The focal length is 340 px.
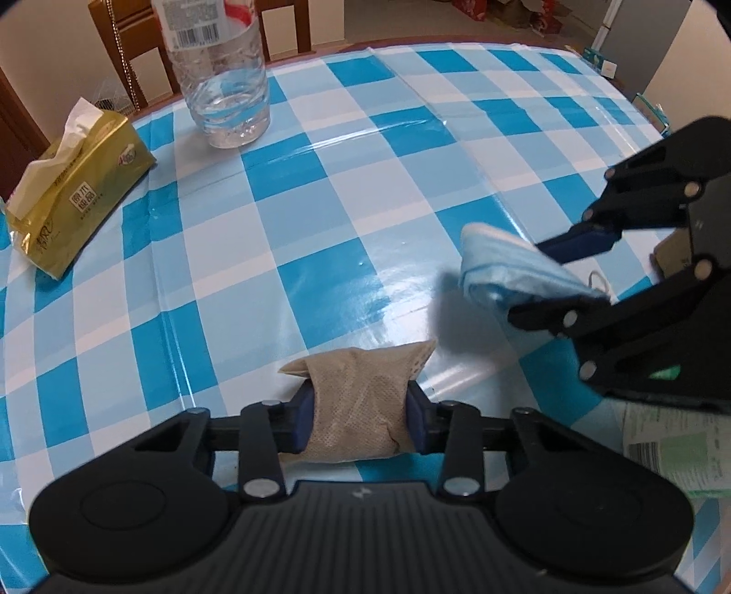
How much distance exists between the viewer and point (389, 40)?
0.315 m

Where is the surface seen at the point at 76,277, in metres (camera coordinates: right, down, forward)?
(-0.222, -0.022, 0.195)

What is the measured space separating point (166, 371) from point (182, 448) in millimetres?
130

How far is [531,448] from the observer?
0.225ft

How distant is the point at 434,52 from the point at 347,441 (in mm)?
403

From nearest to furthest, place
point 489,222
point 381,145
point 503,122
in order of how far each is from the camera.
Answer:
point 489,222 < point 381,145 < point 503,122

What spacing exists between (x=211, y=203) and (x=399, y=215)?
132 millimetres

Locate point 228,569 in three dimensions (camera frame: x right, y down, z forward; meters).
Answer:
(-0.020, 0.038, 0.036)

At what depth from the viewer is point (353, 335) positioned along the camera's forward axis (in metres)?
0.188

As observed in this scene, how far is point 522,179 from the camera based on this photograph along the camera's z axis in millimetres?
237

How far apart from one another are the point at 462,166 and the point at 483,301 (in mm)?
136

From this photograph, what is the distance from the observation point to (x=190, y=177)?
0.228 metres

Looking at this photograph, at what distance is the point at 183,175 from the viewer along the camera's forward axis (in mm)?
229

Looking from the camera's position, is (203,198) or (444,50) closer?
(203,198)

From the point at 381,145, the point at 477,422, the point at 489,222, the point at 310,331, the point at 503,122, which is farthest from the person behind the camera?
the point at 503,122

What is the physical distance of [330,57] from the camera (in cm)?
29.5

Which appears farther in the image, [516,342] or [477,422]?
[516,342]

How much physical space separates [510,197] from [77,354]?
1.098 feet

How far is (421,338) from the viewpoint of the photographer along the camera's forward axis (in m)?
0.188

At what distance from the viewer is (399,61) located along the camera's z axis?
295mm

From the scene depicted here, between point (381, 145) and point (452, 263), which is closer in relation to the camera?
point (452, 263)

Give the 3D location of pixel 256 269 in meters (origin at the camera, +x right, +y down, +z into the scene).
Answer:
(-0.065, -0.022, 0.201)

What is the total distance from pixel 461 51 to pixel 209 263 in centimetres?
37.5
